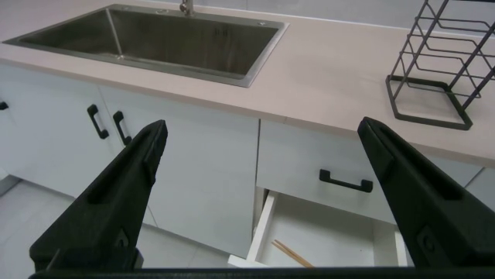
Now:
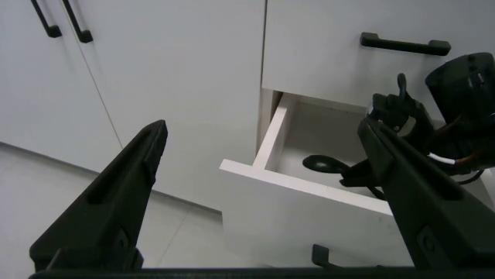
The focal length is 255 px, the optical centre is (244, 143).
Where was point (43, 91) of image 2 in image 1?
[87, 162]
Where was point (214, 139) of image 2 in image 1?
[220, 207]
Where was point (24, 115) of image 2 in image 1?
[67, 172]
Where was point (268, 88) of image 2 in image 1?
[260, 186]
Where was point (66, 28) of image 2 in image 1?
[113, 133]
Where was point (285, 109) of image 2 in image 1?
[272, 198]
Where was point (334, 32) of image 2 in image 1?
[303, 166]
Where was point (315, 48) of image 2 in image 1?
[291, 171]
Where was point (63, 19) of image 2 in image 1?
[111, 128]
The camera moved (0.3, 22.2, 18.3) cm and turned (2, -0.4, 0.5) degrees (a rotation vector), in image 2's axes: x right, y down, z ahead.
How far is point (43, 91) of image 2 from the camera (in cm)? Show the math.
In image 1: (87, 162)
Lens distortion: small
Without the rotation = (87, 162) rotated by (-2, 0.4, -0.5) degrees = (89, 172)
Parallax in y = 172 − 91 = 81 px
Pixels from centre = 172 − 143 = 29 px
Depth = (focal length × move down − pixels from centre × move ahead) ÷ parallax = (255 × 22.2 − 29 × 18.3) ÷ 81 = (5661 − 530.7) ÷ 81 = 5130.3 ÷ 81 = 63.3 cm
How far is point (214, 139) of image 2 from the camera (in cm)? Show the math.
In image 1: (220, 207)
Lens distortion: small
Without the rotation = (220, 207) rotated by (-2, 0.4, -0.5) degrees = (222, 217)
Parallax in y = 217 − 139 = 78 px
Pixels from centre = 217 − 143 = 74 px
Depth = (focal length × move down − pixels from centre × move ahead) ÷ parallax = (255 × 22.2 − 74 × 18.3) ÷ 78 = (5661 − 1354.2) ÷ 78 = 4306.8 ÷ 78 = 55.2 cm
